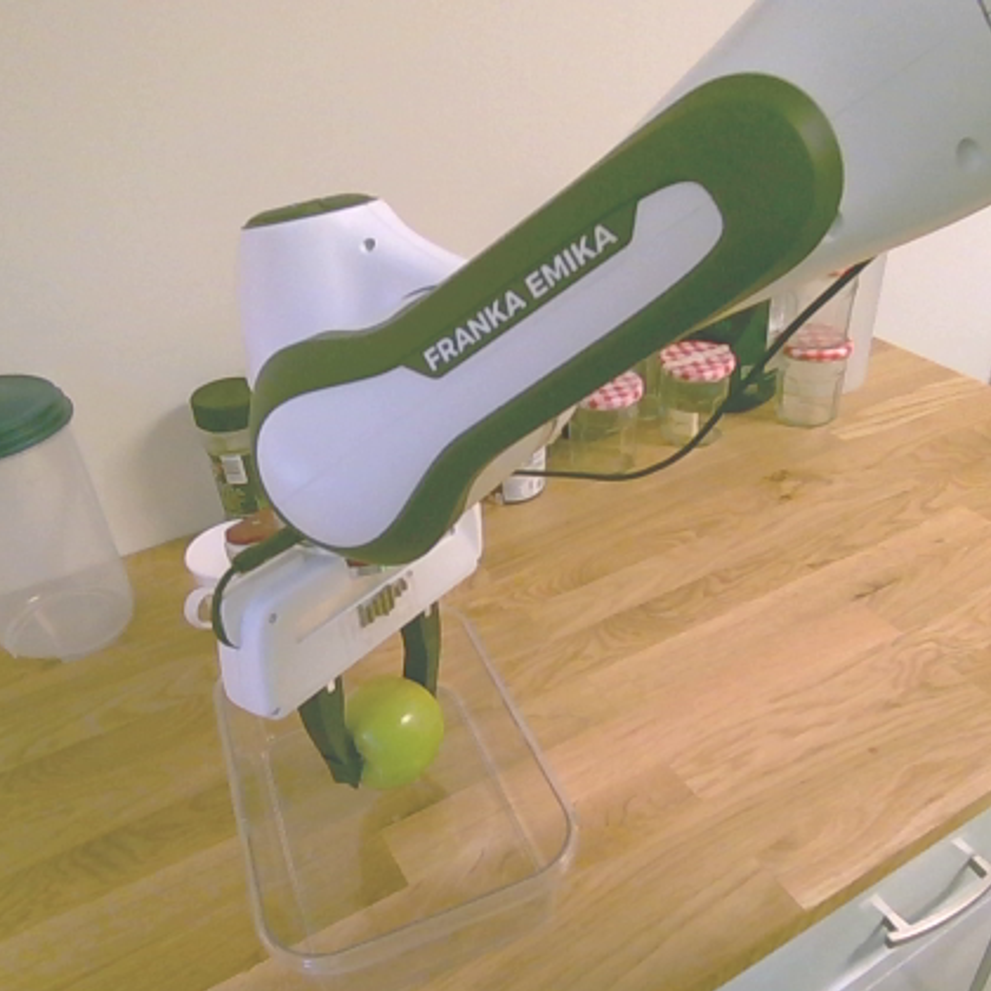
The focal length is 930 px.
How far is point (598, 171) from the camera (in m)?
0.291
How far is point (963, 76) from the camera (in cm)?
26.9
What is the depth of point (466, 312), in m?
0.317
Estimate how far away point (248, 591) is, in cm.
48.0
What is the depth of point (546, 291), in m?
0.305
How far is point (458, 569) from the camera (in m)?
0.614
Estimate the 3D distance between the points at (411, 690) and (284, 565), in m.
0.174
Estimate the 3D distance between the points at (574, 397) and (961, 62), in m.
0.150
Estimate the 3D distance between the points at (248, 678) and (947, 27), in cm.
41.1
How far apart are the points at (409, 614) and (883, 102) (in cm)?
39.5
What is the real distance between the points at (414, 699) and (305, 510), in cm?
30.0
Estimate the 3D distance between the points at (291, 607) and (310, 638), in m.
0.027
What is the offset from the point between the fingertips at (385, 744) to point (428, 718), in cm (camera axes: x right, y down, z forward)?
2.7, -1.5, 1.7
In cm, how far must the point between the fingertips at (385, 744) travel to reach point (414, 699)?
3.7
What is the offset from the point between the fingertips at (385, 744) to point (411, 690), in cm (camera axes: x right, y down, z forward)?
1.6, -3.5, 1.3
